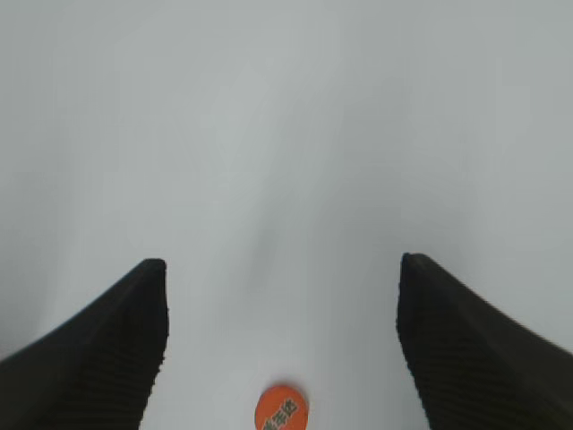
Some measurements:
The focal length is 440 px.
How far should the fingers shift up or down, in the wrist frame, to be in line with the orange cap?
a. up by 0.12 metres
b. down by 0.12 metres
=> b.
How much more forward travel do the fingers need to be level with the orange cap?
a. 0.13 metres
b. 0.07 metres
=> b.
